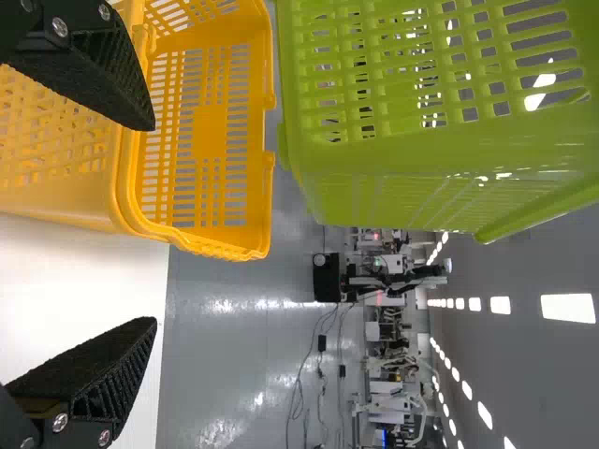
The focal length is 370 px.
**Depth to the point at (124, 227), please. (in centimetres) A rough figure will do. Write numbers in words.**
Twenty-four centimetres

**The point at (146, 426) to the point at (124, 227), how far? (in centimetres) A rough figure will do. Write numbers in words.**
Forty-one centimetres

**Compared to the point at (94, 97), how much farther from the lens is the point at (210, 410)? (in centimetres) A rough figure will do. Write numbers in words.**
One hundred eighty-seven centimetres

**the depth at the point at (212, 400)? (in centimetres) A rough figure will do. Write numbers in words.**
Two hundred six centimetres

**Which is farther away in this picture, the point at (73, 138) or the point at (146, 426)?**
The point at (146, 426)

